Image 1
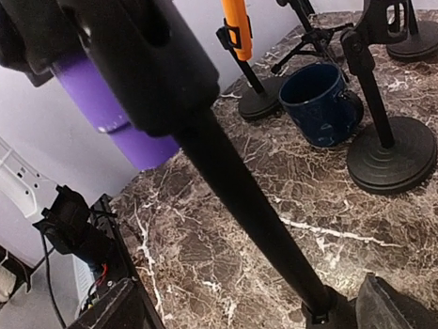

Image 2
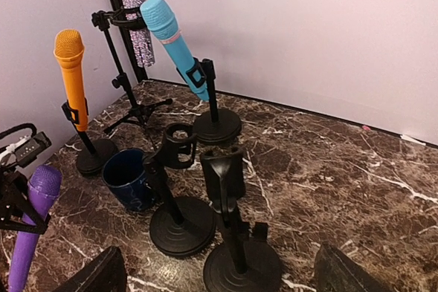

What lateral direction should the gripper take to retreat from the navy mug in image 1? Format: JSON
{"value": "left"}
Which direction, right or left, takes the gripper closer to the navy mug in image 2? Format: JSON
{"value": "left"}
